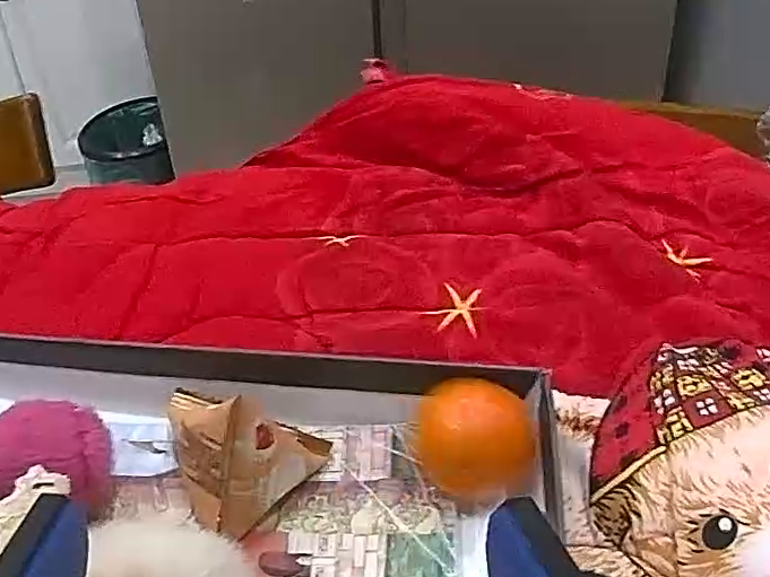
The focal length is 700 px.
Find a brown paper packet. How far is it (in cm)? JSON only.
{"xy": [242, 452], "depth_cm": 20.0}
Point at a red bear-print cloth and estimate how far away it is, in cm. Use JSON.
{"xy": [412, 237], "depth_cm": 32.2}
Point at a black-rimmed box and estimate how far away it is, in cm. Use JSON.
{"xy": [185, 358], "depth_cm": 24.1}
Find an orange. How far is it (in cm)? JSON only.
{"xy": [476, 437], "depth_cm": 20.0}
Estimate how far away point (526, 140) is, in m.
0.330
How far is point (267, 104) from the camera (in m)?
1.152
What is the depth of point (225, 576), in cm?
16.0
